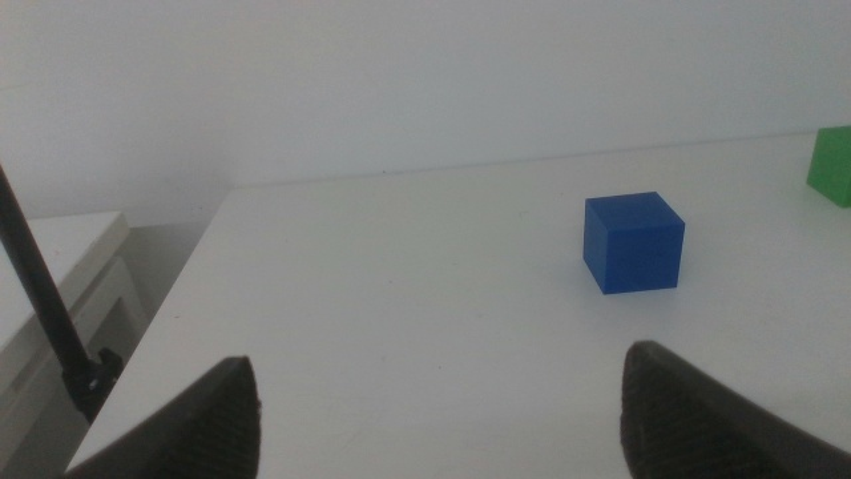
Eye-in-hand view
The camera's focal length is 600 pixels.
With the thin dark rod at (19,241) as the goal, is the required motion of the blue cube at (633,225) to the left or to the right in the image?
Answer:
Left.
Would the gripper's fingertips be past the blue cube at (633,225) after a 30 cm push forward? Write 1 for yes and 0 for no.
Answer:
1
